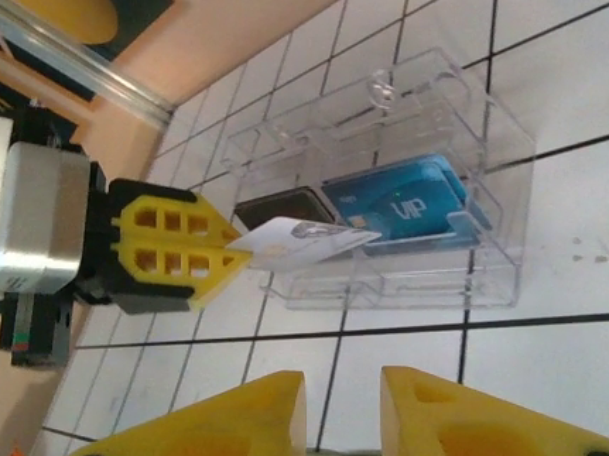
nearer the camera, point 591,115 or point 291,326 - Point 591,115.
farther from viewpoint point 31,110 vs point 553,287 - Point 553,287.
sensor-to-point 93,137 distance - 0.909 metres.
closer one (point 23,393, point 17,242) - Point 17,242.
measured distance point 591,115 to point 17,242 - 0.289 metres.
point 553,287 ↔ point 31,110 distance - 0.244 metres.
